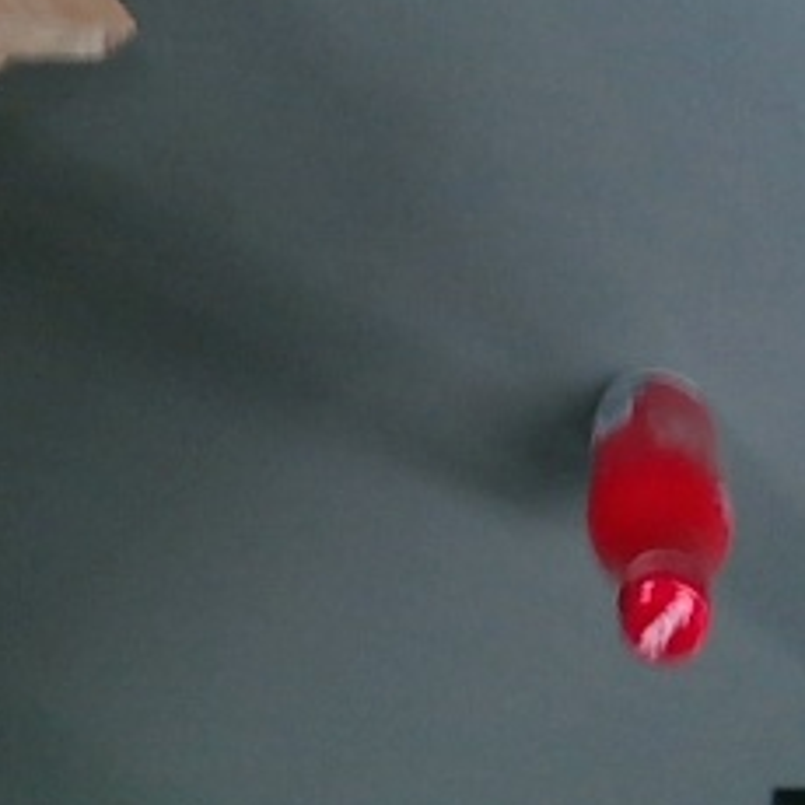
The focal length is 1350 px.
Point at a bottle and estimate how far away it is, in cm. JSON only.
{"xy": [656, 474], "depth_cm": 48.7}
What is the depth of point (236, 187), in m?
0.590
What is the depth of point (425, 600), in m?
0.633
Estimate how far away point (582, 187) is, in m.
0.574
